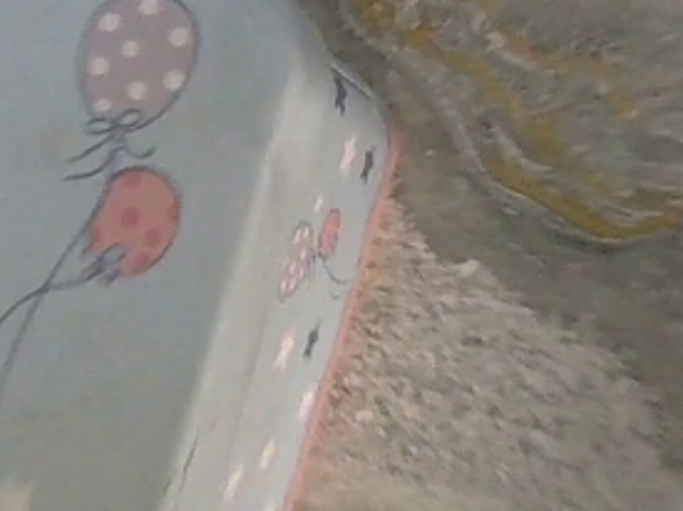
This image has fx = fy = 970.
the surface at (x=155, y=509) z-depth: 111 mm.
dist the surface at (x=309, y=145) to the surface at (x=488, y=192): 70 mm.
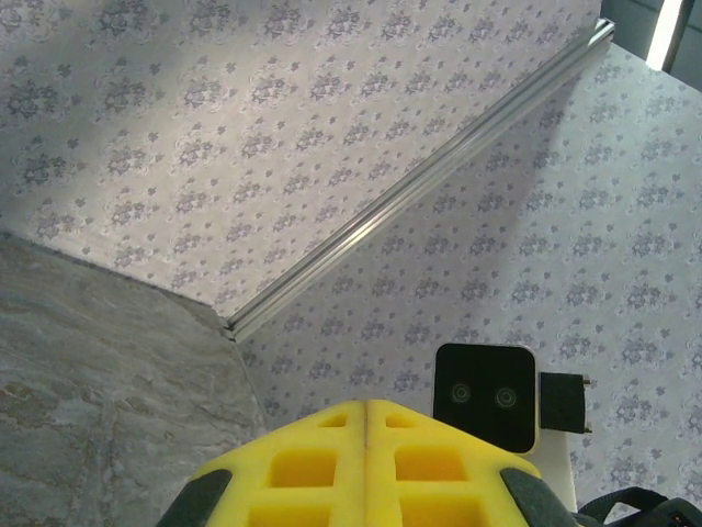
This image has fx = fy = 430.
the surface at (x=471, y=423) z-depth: 174 mm.
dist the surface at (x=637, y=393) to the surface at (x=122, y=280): 797 mm.
